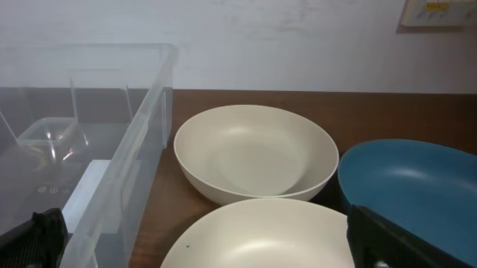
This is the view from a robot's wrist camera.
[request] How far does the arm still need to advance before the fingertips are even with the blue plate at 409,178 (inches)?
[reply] approx. 8.3 in
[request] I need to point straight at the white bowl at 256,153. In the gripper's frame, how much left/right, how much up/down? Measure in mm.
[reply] 82 mm right, then 142 mm down
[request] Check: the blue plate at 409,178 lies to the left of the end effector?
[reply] nope
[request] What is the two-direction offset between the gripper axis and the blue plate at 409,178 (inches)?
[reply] 10.2 in right, then 5.3 in down
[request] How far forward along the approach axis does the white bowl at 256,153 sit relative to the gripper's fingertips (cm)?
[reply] approx. 28.1 cm
